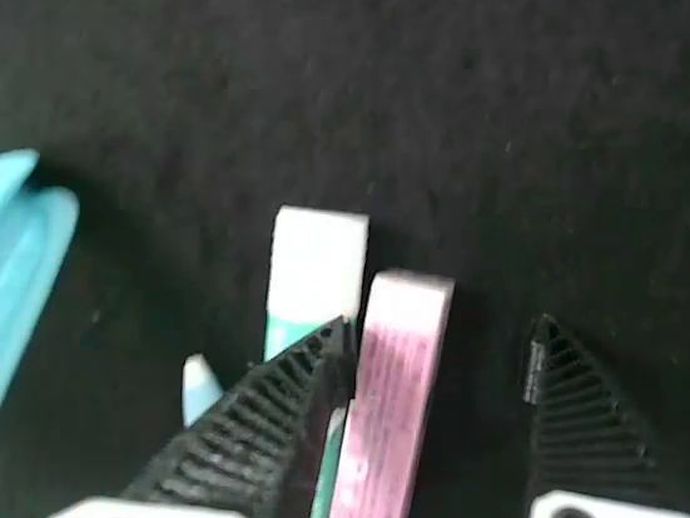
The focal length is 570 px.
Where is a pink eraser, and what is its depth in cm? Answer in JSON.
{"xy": [391, 434], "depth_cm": 12.6}
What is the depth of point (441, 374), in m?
0.137
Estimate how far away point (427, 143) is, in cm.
13.2
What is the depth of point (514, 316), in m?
0.131
